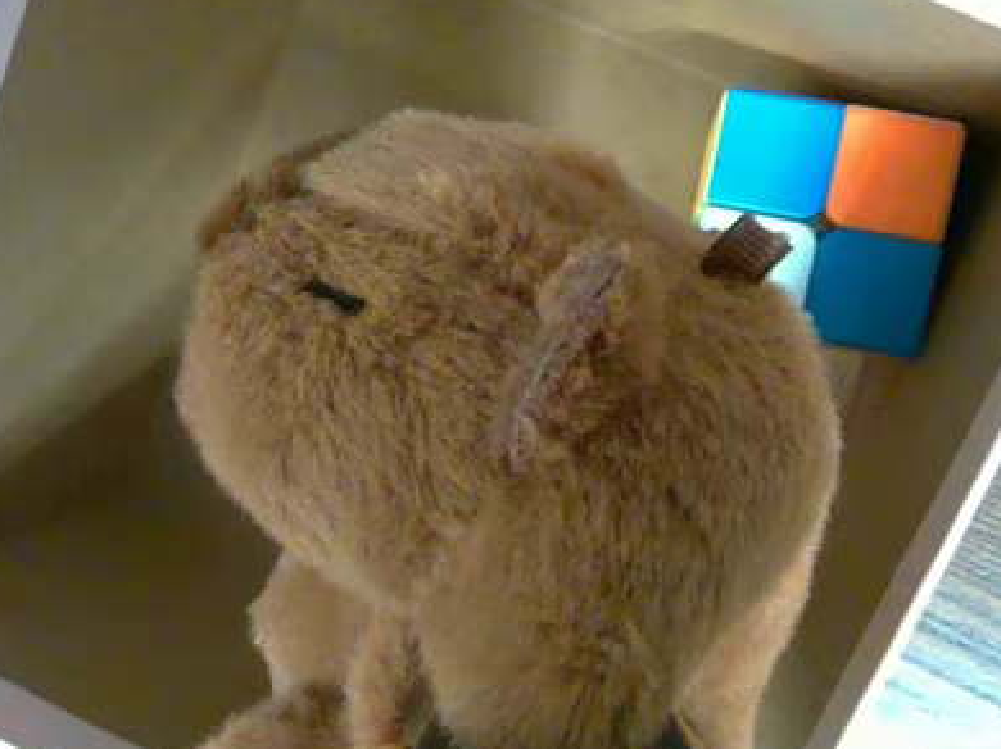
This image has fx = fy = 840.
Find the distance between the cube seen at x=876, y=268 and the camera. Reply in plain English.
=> The cube seen at x=876, y=268 sits 17.4 centimeters from the camera.
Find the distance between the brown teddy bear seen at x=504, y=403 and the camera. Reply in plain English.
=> The brown teddy bear seen at x=504, y=403 sits 7.7 centimeters from the camera.
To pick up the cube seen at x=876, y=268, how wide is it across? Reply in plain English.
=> In reality, the cube seen at x=876, y=268 is 2.4 centimeters wide.
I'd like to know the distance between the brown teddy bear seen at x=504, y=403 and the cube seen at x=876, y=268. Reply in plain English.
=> Measured in 3D, the distance from the brown teddy bear seen at x=504, y=403 to the cube seen at x=876, y=268 is 12.3 centimeters.
